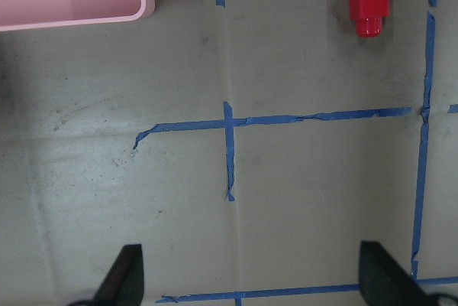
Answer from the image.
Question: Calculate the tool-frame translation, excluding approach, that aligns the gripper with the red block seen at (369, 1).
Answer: The gripper should go 14 cm right and 16 cm up.

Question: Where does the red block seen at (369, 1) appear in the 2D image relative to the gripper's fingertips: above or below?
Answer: The red block seen at (369, 1) appears above the gripper's fingertips in the 2D image.

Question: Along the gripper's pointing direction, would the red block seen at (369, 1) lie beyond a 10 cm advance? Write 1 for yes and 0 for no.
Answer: 1

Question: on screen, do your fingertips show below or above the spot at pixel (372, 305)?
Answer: The fingertips appear above the spot at pixel (372, 305) in the shot.

